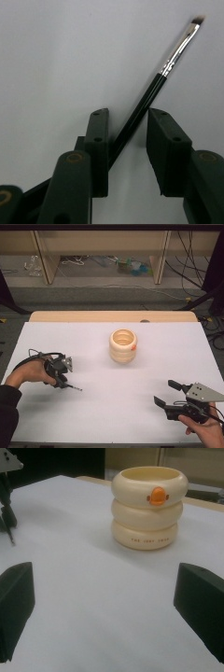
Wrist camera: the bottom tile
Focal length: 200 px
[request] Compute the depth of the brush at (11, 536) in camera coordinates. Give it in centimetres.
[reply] approximately 36.3 centimeters
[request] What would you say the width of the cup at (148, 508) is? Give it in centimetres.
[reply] approximately 9.8 centimeters
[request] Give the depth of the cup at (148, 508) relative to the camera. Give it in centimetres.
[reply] approximately 26.3 centimeters
